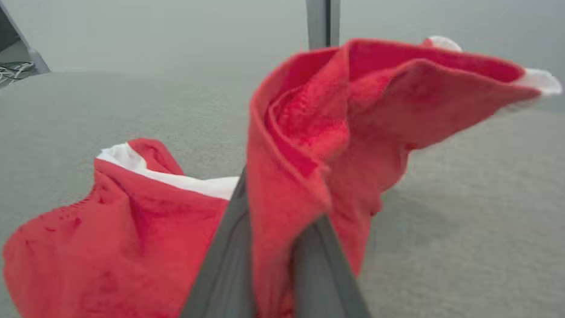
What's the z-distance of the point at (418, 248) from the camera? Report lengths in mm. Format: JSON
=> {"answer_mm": 181}
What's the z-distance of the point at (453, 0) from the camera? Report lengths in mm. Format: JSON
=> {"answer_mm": 451}
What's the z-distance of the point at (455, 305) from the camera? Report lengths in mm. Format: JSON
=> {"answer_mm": 158}
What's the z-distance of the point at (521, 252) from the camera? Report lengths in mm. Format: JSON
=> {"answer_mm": 174}
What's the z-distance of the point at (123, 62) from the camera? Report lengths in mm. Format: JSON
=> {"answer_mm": 819}
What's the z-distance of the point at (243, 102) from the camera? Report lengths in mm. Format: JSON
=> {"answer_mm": 332}
